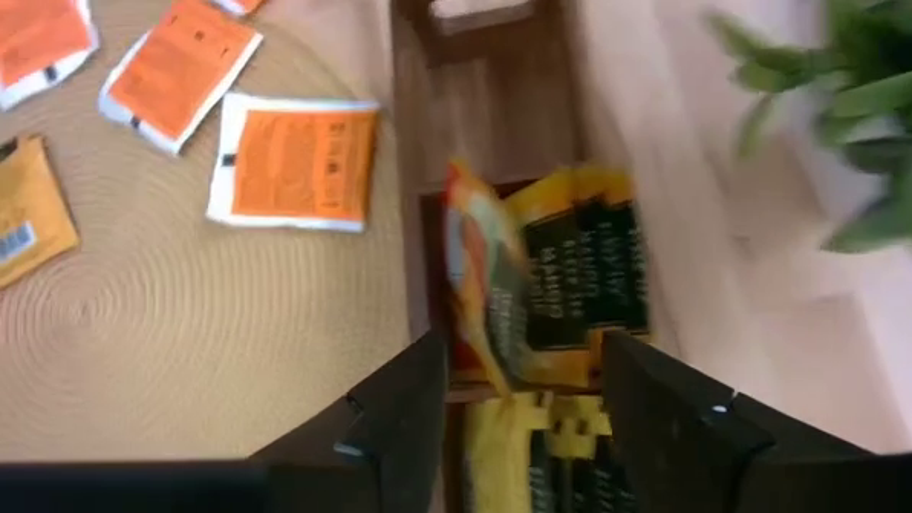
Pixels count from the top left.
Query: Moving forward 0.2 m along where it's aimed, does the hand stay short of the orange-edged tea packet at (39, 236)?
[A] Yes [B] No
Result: B
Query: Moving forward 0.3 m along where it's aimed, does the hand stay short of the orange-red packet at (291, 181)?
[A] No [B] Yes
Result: A
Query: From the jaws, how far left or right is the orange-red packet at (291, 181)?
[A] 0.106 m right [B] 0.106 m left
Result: B
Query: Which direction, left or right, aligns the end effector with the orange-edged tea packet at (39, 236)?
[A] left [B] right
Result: A
